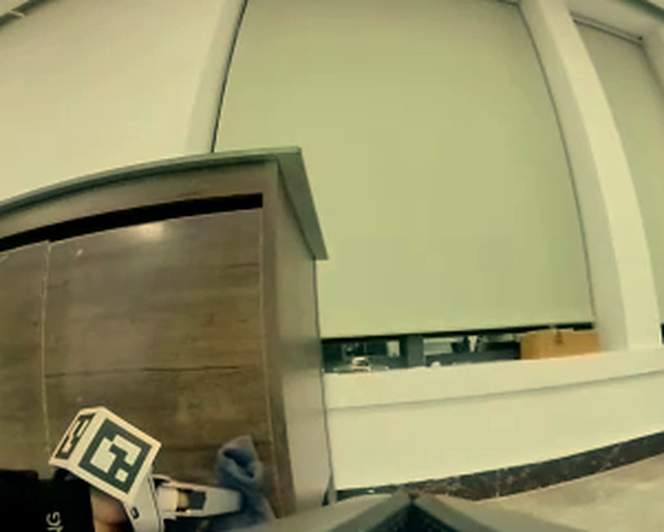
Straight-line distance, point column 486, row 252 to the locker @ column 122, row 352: 113.2 centimeters.
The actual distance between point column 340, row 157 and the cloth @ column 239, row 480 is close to 117.1 centimeters.
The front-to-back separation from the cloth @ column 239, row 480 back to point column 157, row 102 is 92.6 centimeters.
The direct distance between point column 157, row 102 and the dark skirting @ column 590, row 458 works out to 201.6 centimeters.
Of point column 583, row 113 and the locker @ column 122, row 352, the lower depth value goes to the locker @ column 122, row 352.
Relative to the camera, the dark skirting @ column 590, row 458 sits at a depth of 73.7 centimeters.
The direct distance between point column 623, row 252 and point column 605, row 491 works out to 87.9 centimeters.
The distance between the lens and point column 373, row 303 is 112.6 centimeters.
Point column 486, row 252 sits 115.1 centimeters from the camera.
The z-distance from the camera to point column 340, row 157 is 129.6 centimeters.
